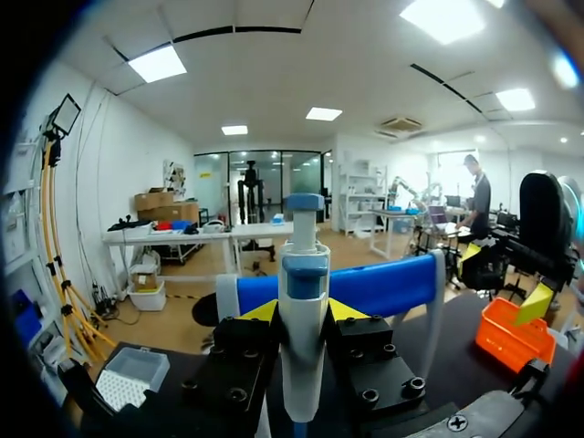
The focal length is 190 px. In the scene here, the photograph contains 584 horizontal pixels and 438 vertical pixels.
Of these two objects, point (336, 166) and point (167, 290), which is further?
point (336, 166)

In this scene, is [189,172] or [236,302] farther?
[189,172]

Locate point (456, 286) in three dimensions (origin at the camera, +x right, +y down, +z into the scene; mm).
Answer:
(1960, 740, 1784)

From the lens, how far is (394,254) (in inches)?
124.37

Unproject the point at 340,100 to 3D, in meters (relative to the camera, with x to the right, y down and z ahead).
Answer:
(0.646, -2.100, 2.642)

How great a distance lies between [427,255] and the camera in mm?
235

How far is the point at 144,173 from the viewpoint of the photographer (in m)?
2.463

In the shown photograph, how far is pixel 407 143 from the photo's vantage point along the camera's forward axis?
4.365 metres

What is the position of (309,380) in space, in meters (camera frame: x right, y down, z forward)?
(0.005, 0.090, 0.090)

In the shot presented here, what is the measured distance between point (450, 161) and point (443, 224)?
434.8 cm

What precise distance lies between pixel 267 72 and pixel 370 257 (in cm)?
315.4

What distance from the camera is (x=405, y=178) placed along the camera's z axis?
486.9 cm

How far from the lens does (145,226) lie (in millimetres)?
1466

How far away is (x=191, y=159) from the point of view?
15.815 ft

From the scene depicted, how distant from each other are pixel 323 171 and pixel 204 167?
3738 millimetres

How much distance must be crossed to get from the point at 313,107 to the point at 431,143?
333.2cm

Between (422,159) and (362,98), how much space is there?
373.0cm

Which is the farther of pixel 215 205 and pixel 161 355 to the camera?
pixel 215 205

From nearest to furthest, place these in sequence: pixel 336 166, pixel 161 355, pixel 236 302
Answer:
1. pixel 236 302
2. pixel 161 355
3. pixel 336 166

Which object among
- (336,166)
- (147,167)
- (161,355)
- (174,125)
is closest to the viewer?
(161,355)

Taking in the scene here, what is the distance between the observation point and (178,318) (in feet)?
4.596

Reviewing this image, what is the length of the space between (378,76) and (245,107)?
88.74 inches

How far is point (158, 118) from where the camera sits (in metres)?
2.424
